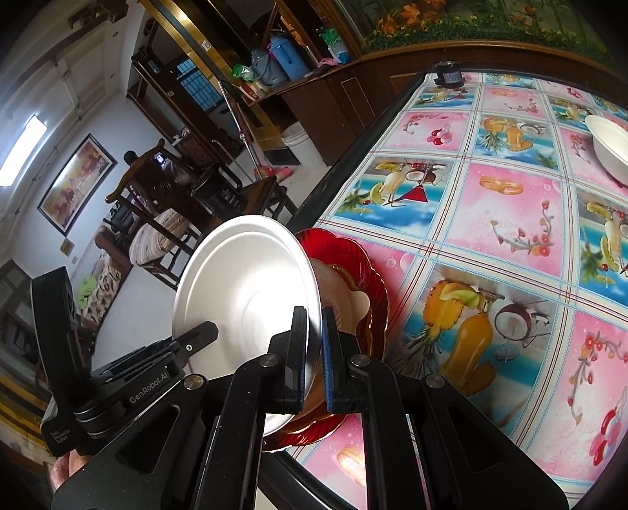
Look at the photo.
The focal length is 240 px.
i need the depth for the table at (503,219)
Round it. Answer: approximately 18 centimetres
i need the depth for the red scalloped dish at (353,267)
Round it. Answer: approximately 19 centimetres
i need the depth for the spot at (162,337)
Round it. Answer: approximately 166 centimetres
